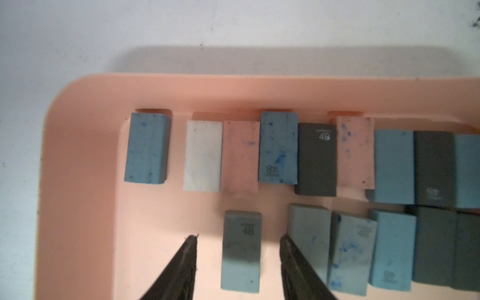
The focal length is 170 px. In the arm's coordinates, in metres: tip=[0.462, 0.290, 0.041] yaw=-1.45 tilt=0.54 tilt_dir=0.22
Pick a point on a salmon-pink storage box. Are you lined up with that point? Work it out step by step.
Salmon-pink storage box: at (115, 227)
Spot straight below the gripper: (240, 235)
Gap right in the picture ≈ -0.091 m
Gap up in the picture ≈ 0.000 m
Picture right, in the arm's axes = (cos(yaw), sin(yaw)) = (cos(-1.45), sin(-1.45)) = (0.121, -0.993)
Picture up, in the arm's axes = (-sin(yaw), cos(yaw)) = (0.993, 0.121)
Move = gap right × picture right + gap up × picture up = -0.091 × (0.121, -0.993) + 0.000 × (0.993, 0.121) = (-0.011, 0.090) m
Goal = tip + move = (0.462, 0.290) + (-0.011, 0.090) = (0.451, 0.380) m
Distance to move = √((-0.011)² + 0.090²) = 0.091 m
Lined up (within 0.02 m)? 0.091 ≥ 0.02, so no
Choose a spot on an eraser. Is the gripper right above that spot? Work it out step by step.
Eraser: at (149, 135)
Spot straight below the gripper: (240, 235)
Gap right in the picture ≈ -0.062 m
Gap up in the picture ≈ 0.060 m
Picture right, in the arm's axes = (cos(yaw), sin(yaw)) = (cos(-1.45), sin(-1.45)) = (0.121, -0.993)
Picture up, in the arm's axes = (-sin(yaw), cos(yaw)) = (0.993, 0.121)
Move = gap right × picture right + gap up × picture up = -0.062 × (0.121, -0.993) + 0.060 × (0.993, 0.121) = (0.052, 0.069) m
Goal = tip + move = (0.462, 0.290) + (0.052, 0.069) = (0.514, 0.359) m
Distance to move = √(0.052² + 0.069²) = 0.086 m
Lined up (within 0.02 m)? 0.086 ≥ 0.02, so no
